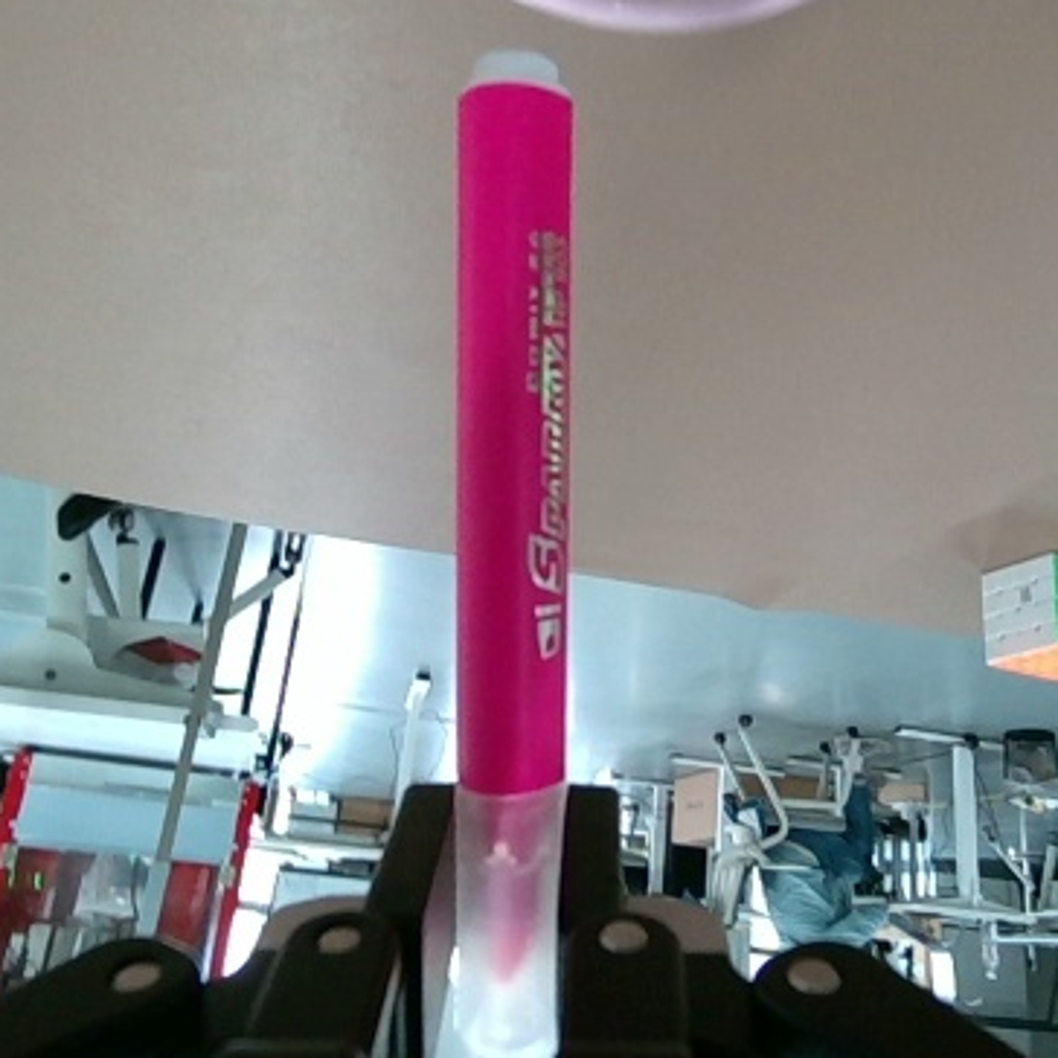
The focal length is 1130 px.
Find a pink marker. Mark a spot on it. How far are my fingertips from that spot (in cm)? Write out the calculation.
Where the fingertips would meet: pixel (508, 851), depth ≈ 16.4 cm
Pink marker: pixel (515, 108), depth ≈ 13.8 cm
Ahead = object depth - fingertip depth = 13.8 - 16.4 = -2.6 cm
Right of the fingertips ≈ 0.3 cm
Down from the fingertips ≈ -10.1 cm
Straight-line distance = √(ahead² + right² + down²) = √((-2.6)² + 0.3² + (-10.1)²) = 10.4 cm
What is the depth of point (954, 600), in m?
0.785
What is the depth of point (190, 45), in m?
0.339
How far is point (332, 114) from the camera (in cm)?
36.3
